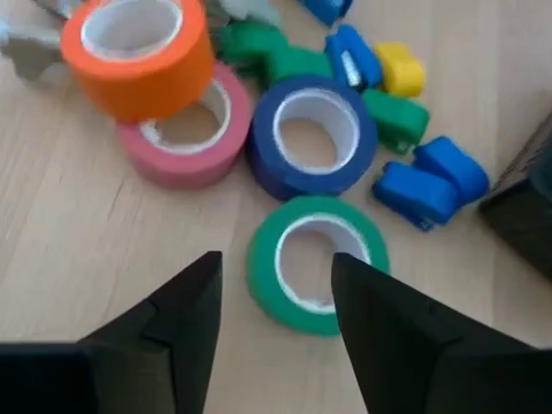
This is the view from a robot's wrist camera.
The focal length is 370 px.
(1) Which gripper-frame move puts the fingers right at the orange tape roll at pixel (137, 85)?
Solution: 5.3 cm to the left, 4.9 cm up and 5.5 cm forward
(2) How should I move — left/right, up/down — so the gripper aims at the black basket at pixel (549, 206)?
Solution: 11.7 cm to the right and 0.1 cm up
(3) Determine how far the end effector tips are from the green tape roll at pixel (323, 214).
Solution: 6.4 cm
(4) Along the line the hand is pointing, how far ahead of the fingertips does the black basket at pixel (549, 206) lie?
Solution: 5.1 cm
